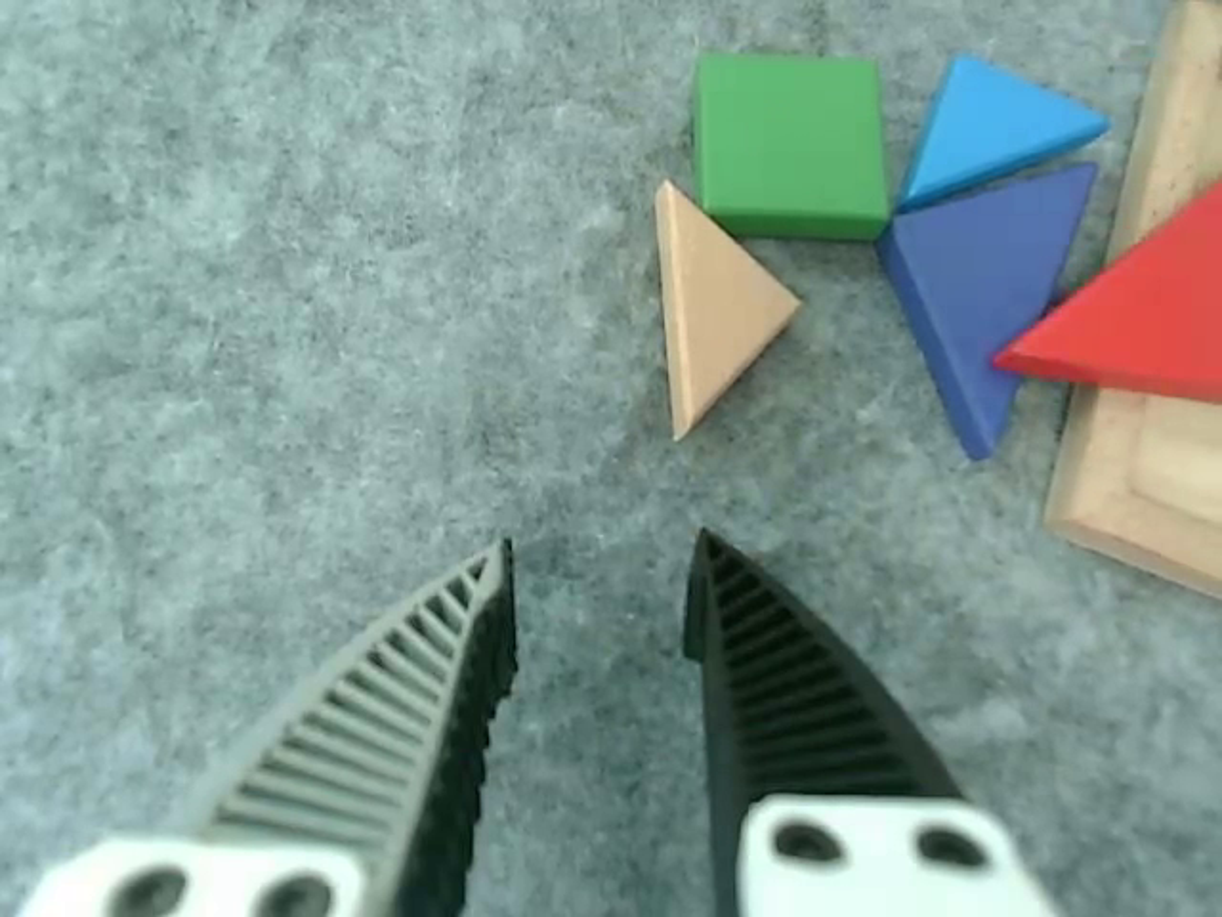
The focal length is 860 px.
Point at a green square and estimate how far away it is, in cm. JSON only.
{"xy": [787, 144], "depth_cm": 16.2}
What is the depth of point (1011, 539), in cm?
16.0
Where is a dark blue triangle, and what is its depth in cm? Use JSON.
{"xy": [984, 279], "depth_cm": 16.1}
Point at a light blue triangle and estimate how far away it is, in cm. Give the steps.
Pixel: (991, 125)
Opposite edges: (961, 56), (1005, 175)
Apparent size = √((1005 − 961)² + (175 − 56)²) = 127 px
True size ≈ 2.5 cm
Depth = focal length × true size ÷ apparent size = 860 × 2.5 ÷ 127 = 16.9 cm
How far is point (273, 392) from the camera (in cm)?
15.1
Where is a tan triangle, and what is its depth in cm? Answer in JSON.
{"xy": [711, 306], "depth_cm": 15.3}
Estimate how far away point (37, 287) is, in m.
0.15
